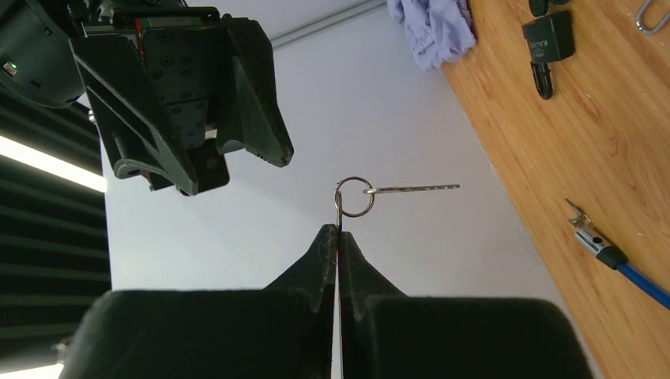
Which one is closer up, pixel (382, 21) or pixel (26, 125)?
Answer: pixel (382, 21)
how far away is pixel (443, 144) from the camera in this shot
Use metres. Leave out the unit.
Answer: 0.767
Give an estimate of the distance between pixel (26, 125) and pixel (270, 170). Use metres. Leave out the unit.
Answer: 2.465
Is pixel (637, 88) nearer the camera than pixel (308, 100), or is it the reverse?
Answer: pixel (637, 88)
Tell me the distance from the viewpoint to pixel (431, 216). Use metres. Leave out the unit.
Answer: 0.722
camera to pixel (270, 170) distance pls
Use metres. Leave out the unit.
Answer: 0.816
